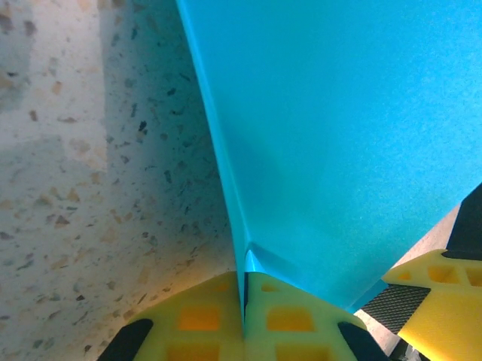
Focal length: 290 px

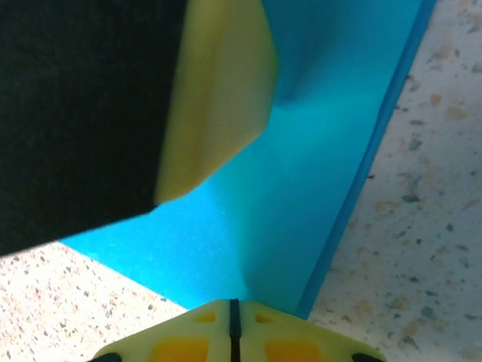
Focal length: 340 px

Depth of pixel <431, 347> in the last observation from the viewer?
From where the picture was taken, pixel <431, 347> in the last observation is about 0.081 m away.

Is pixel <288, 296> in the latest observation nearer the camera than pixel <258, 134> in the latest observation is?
no

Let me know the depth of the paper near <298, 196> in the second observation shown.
The depth of the paper near <298, 196> in the second observation shown is 0.085 m.

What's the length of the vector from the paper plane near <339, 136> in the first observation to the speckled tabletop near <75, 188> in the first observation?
As the crow flies, the paper plane near <339, 136> in the first observation to the speckled tabletop near <75, 188> in the first observation is 0.065 m.

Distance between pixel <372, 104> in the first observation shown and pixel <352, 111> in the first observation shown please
Pixel <372, 104> in the first observation shown and pixel <352, 111> in the first observation shown sit about 0.005 m from each other.

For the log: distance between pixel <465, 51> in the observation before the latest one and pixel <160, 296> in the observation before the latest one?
The real-world distance between pixel <465, 51> in the observation before the latest one and pixel <160, 296> in the observation before the latest one is approximately 0.099 m.

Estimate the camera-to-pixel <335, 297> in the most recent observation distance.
Seen from the camera, pixel <335, 297> in the most recent observation lies at a depth of 0.089 m.

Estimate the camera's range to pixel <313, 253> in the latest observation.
Along the camera's viewing axis, pixel <313, 253> in the latest observation is 0.087 m out.

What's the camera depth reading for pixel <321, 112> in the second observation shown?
Pixel <321, 112> in the second observation shown is at a depth of 0.078 m.

